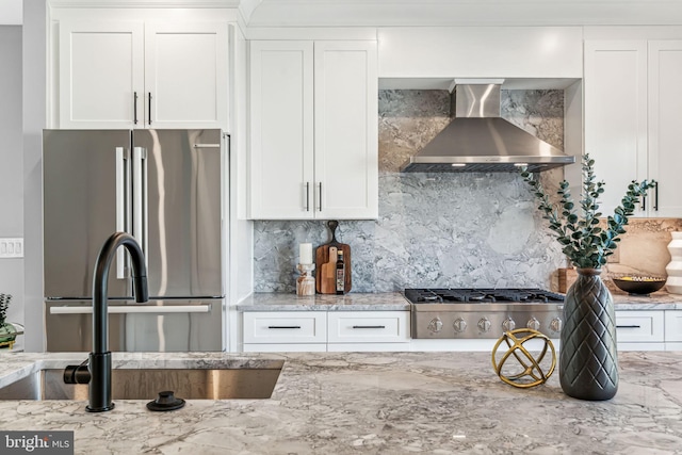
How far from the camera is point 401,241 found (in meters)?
3.51

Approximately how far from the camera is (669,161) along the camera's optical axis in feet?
10.3

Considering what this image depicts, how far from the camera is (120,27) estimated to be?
2795mm

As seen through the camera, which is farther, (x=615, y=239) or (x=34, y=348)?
(x=34, y=348)

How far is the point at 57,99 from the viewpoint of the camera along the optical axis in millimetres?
2809

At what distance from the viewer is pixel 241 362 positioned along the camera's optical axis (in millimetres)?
1558

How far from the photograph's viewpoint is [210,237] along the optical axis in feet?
8.69

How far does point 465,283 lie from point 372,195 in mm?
896

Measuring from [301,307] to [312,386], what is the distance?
160cm

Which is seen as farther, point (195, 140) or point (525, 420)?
point (195, 140)

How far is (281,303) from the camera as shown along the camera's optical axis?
2.99 m

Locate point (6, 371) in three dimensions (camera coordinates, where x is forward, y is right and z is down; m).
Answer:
(1.43, -0.89, 0.38)

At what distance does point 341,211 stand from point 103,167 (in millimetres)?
1288

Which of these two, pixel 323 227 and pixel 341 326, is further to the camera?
pixel 323 227

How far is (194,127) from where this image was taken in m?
2.80

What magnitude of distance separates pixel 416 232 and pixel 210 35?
1.71m

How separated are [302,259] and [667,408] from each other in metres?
2.36

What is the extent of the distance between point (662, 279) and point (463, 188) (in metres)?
1.28

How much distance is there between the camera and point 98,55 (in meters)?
2.80

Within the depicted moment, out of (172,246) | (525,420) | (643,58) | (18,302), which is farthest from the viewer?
(18,302)

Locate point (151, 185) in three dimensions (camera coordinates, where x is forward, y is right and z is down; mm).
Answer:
(2637, -924, -203)

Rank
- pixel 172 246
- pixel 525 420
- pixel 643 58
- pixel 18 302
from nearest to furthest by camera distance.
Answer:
pixel 525 420, pixel 172 246, pixel 643 58, pixel 18 302

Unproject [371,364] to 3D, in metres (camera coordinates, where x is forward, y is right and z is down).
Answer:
(1.52, 0.09, 0.39)
